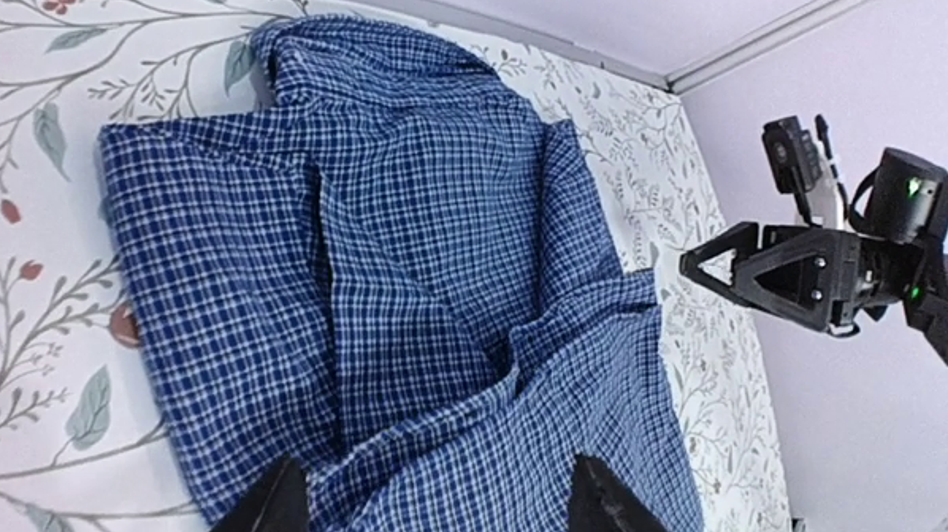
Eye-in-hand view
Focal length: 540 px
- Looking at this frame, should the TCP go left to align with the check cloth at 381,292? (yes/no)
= yes
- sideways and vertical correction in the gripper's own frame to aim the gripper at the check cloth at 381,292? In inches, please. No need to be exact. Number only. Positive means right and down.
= [-1, 2]
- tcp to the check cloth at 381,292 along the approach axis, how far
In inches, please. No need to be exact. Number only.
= 5
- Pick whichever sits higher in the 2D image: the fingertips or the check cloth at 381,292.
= the check cloth at 381,292
